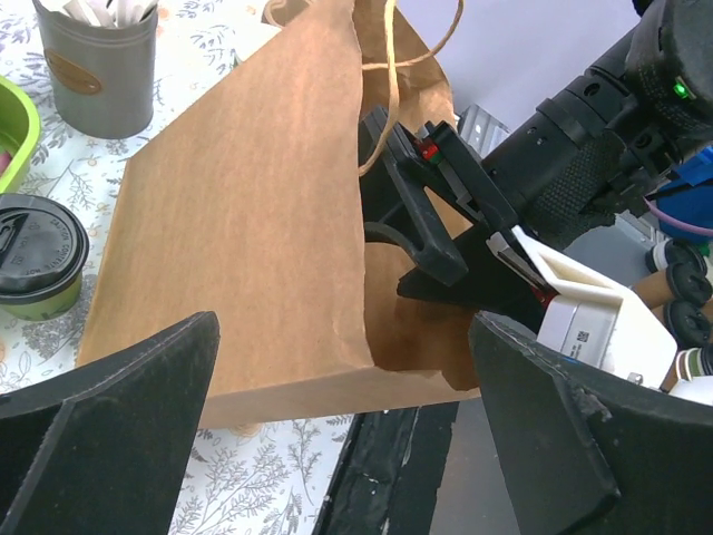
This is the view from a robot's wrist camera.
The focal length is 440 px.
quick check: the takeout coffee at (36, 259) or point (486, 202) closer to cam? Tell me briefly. Point (486, 202) is the nearer one.
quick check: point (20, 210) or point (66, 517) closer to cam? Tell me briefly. Point (66, 517) is the nearer one.
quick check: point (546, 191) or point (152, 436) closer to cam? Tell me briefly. Point (152, 436) is the nearer one.
